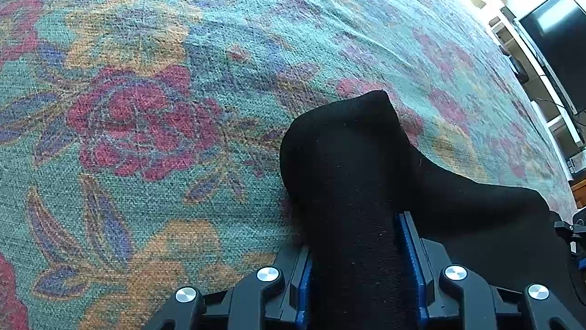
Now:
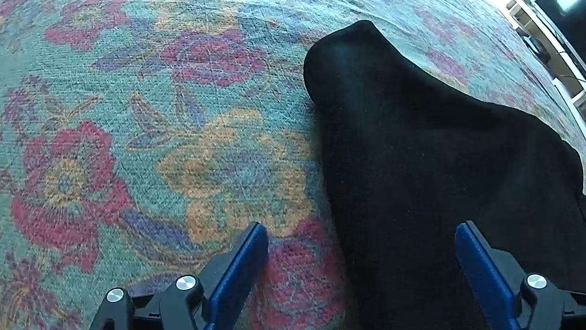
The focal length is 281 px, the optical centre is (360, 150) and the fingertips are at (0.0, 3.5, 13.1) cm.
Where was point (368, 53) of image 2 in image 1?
[376, 148]
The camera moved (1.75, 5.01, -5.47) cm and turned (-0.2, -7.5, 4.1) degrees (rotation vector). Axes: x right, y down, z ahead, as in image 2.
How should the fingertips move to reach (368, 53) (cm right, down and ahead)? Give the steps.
Same point in image 1: (376, 148)
Lens distortion: small
Without the rotation = (376, 148) rotated by (0.2, 7.5, -4.1) degrees = (413, 144)
Parallax in y = 144 − 53 = 91 px
Pixels from centre = 144 − 150 = -6 px
Depth = (focal length × move down − pixels from centre × move ahead) ÷ parallax = (281 × 5.01 − (-6) × (-5.47)) ÷ 91 = (1407.81 − 32.82) ÷ 91 = 1374.99 ÷ 91 = 15.1 cm
Right of the camera ≈ 0.4 cm
Down from the camera ≈ -5.5 cm
From the fingertips = (right, down, depth) − fingertips = (0.4, -5.5, 15.1) − (0.0, 3.5, 13.1) = (0.4, -9.0, 2.0) cm
Between the fingers? no
